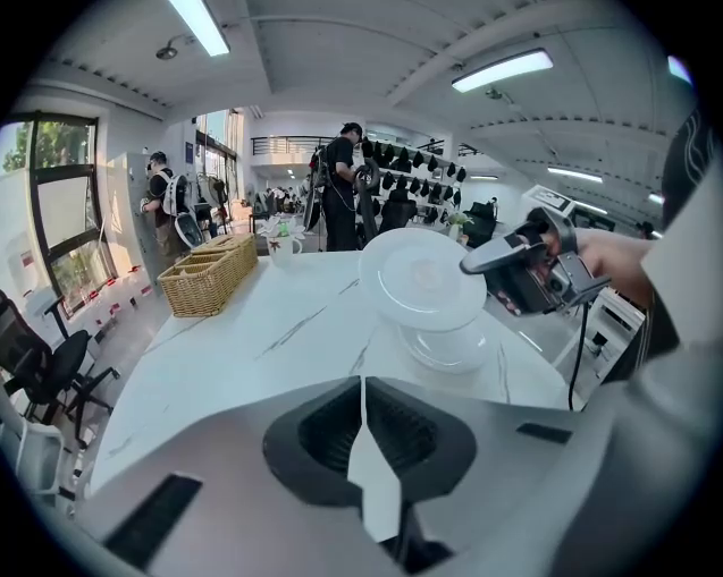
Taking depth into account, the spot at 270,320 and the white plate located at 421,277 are 26.4 centimetres apart.
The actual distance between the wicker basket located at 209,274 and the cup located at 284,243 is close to 24.8 centimetres.
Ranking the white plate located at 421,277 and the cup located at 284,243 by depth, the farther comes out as the cup.
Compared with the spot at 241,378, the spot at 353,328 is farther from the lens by 10.9 centimetres.
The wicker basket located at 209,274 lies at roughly 25.4 centimetres from the camera.
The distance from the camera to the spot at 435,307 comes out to 18.5 centimetres.
